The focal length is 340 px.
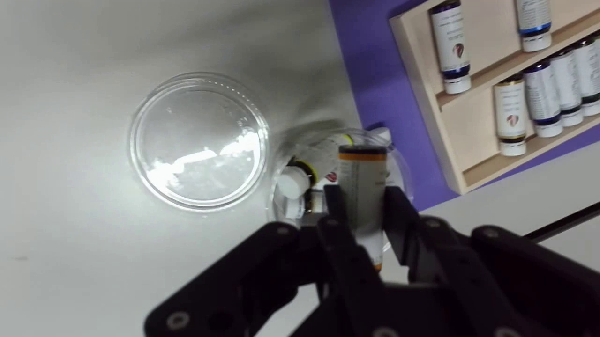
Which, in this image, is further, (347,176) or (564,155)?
(564,155)

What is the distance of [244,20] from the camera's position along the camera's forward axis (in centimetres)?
28.4

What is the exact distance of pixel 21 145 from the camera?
0.916 feet

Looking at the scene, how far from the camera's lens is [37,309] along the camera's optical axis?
320mm

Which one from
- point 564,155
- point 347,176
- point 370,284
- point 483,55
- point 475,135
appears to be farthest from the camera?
point 564,155

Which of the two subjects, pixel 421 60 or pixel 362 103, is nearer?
pixel 421 60

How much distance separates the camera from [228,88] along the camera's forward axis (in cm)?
29.6

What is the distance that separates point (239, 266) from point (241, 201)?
230 mm

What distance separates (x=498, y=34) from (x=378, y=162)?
25.5 cm

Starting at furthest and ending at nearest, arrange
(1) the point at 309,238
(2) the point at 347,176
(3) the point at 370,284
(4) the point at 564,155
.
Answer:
(4) the point at 564,155 > (2) the point at 347,176 > (1) the point at 309,238 > (3) the point at 370,284

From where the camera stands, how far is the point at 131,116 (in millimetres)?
288

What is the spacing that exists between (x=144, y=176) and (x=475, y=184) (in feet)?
1.03

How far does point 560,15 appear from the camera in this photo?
0.33m

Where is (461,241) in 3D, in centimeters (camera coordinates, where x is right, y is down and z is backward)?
(5.7, 2.6, -12.3)

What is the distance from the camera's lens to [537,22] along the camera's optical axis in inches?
12.11

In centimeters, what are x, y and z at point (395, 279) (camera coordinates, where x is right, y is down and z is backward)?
(10.5, 12.4, -38.9)

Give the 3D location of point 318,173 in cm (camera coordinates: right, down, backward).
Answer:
(1.2, 0.3, -26.2)

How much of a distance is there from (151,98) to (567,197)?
464 mm

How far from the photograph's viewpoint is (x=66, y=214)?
30.1cm

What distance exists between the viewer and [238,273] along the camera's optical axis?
3.81 inches

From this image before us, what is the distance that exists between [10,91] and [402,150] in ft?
1.11

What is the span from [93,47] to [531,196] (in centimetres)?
46.2

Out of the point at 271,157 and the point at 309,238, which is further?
the point at 271,157
